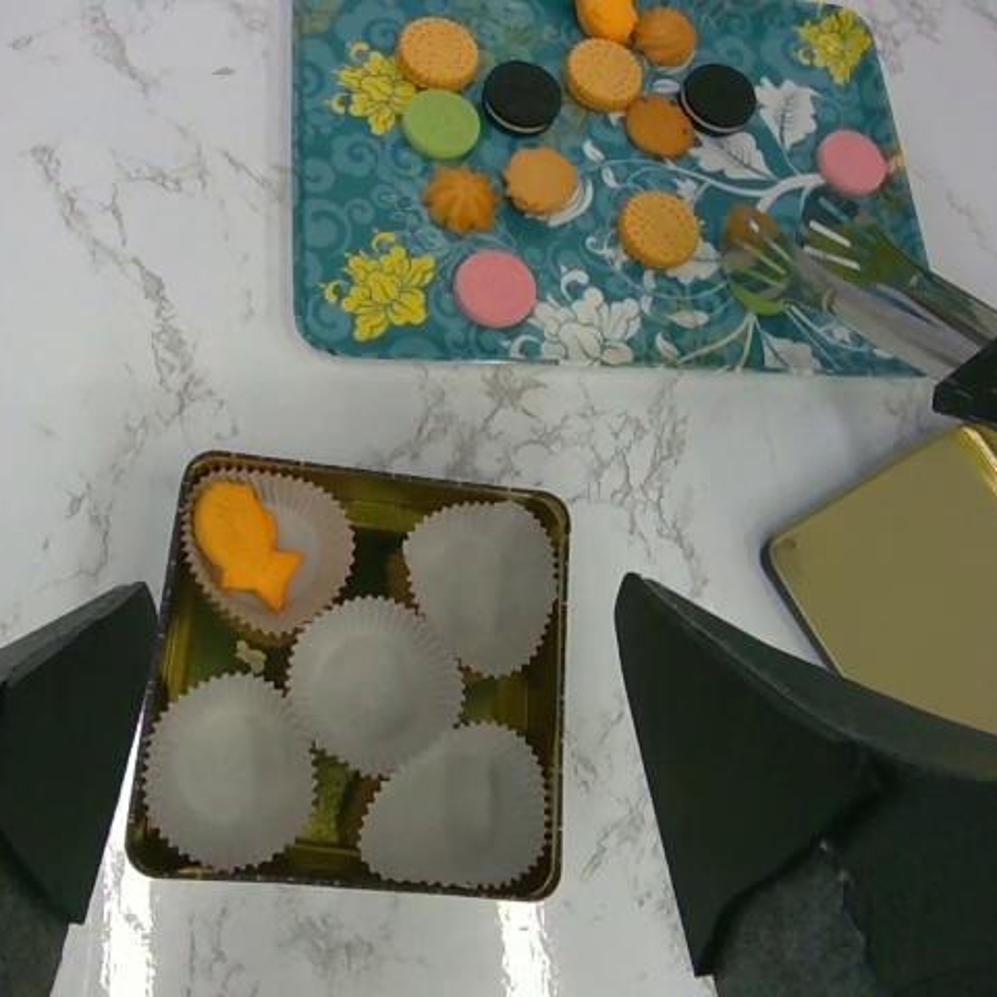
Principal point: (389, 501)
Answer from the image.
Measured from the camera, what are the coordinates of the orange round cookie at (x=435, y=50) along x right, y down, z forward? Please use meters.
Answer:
[0.026, -0.260, 0.467]
